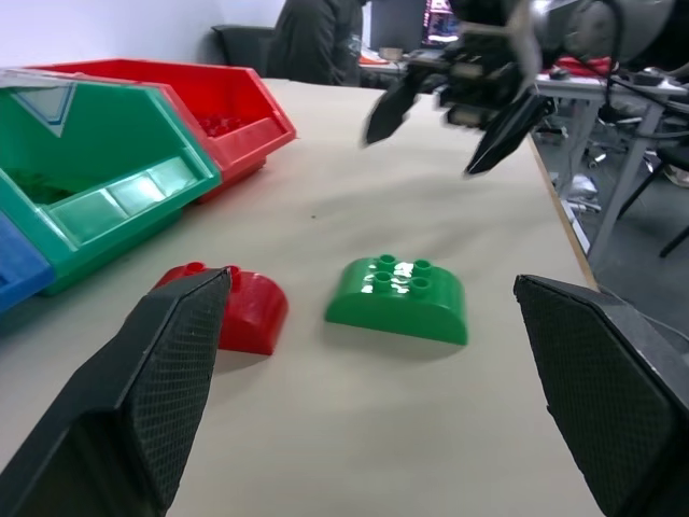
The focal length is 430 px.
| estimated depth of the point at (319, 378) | 0.163 meters. |
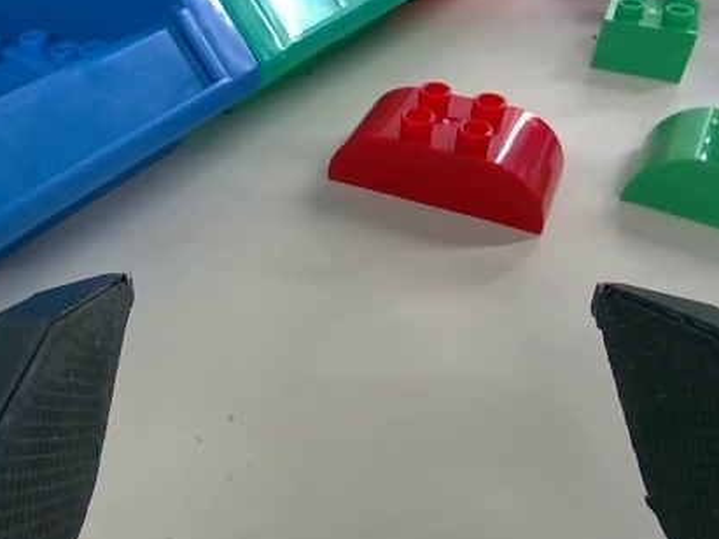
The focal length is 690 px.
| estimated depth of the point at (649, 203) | 0.201 meters. |
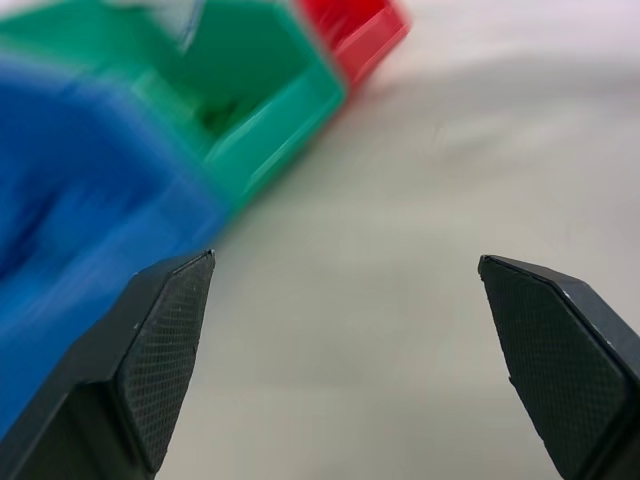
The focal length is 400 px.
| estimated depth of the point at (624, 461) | 0.058 meters. |
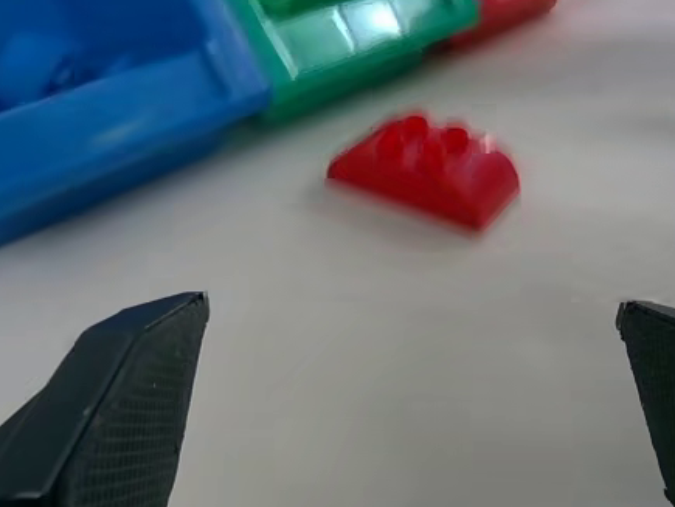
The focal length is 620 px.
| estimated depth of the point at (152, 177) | 0.242 meters. |
